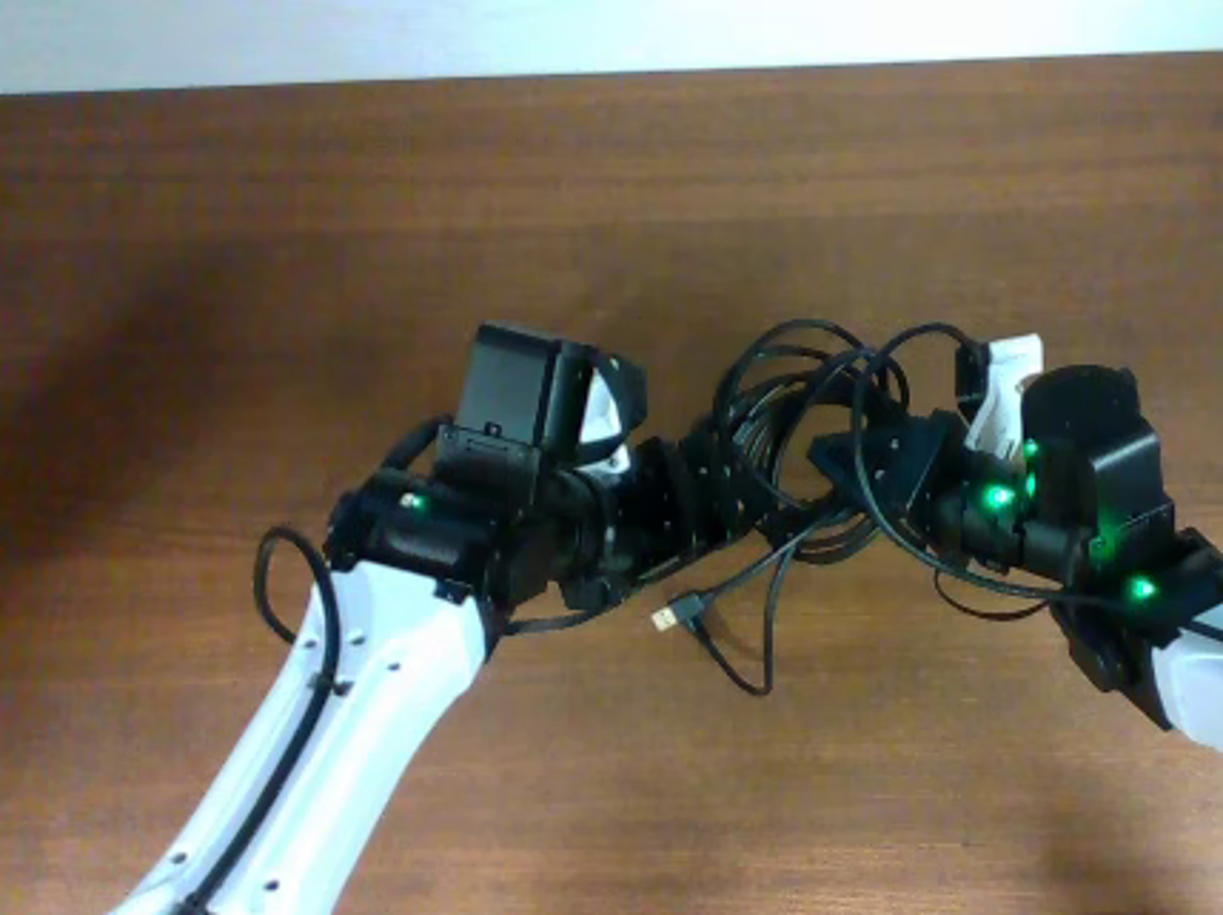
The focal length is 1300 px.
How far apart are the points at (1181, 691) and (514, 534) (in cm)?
30.7
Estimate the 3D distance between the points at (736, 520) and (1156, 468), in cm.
21.7
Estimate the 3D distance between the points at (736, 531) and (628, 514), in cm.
5.8
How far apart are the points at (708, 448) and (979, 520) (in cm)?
15.2
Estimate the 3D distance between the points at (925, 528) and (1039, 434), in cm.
11.4
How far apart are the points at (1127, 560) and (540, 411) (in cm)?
29.9
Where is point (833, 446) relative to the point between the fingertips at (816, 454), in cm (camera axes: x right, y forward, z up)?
1.0, -1.1, 0.5
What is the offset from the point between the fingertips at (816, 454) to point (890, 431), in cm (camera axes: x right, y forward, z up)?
4.2, -3.7, 1.2
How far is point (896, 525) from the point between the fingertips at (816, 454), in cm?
9.5
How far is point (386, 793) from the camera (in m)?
0.505
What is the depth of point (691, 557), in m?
0.693
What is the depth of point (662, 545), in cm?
69.1
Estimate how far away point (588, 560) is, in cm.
66.2
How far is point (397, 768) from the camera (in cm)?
51.0
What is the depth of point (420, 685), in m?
0.508
